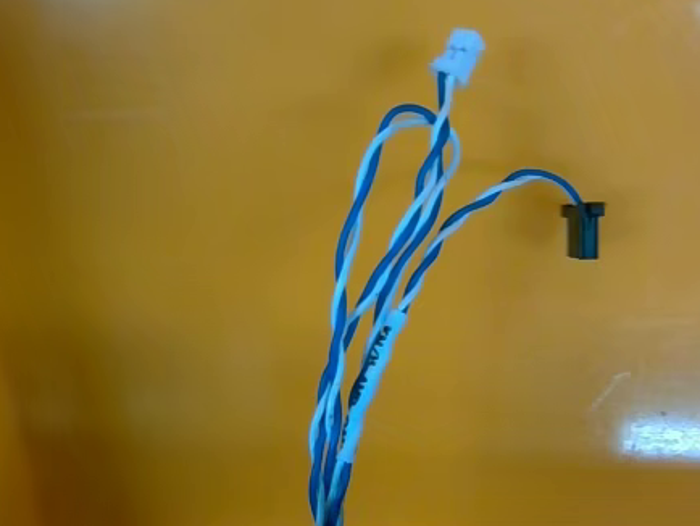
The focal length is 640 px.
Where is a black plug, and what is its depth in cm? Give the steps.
Pixel: (584, 226)
Opposite edges: (583, 202), (583, 258)
Size in pixels = 258 - 202 = 56 px
Physical size: about 1.1 cm
Distance from the camera = focal length * physical size / size in pixels = 640 * 1.1 / 56 = 12.6 cm
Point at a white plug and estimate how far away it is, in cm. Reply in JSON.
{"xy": [460, 47], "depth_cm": 11.7}
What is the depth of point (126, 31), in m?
0.12
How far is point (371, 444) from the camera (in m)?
0.15
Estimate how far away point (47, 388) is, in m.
0.16
